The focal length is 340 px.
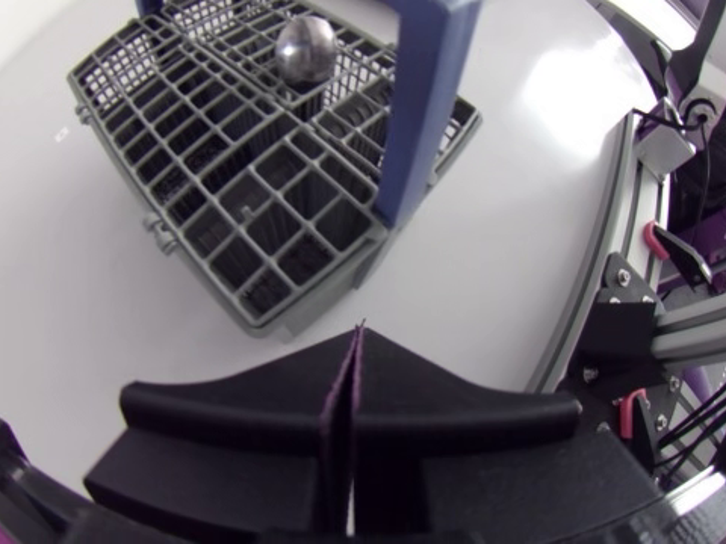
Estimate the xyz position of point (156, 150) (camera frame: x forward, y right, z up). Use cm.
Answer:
(12.3, -9.1, 5.1)

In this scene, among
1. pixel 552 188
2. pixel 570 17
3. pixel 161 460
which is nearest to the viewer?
pixel 161 460

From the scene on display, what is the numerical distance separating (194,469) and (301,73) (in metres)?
0.148

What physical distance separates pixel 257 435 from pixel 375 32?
0.411 metres

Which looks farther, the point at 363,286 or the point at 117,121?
the point at 363,286

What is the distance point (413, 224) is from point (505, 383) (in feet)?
0.475

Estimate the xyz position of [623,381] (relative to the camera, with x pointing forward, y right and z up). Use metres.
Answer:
(0.182, 0.182, -0.082)

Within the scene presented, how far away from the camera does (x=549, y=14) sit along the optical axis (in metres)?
0.418

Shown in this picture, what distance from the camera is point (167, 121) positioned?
12.8 cm

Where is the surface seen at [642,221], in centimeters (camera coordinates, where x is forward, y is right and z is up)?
(25.7, 27.9, 4.5)

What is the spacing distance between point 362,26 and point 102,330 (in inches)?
15.96

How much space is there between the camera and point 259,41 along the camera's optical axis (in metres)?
0.149

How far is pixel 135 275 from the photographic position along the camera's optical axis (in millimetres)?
223

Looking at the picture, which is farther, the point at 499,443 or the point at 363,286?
the point at 363,286

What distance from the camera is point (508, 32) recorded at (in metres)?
0.368

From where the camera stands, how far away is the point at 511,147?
0.989ft

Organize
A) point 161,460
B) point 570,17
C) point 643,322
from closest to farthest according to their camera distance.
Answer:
point 161,460
point 643,322
point 570,17

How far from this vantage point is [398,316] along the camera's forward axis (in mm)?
243

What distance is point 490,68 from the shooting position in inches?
13.11

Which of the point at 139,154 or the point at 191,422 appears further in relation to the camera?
the point at 139,154

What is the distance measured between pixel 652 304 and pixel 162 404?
0.258 m

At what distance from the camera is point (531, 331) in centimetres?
25.3

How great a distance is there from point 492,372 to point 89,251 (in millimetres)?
339
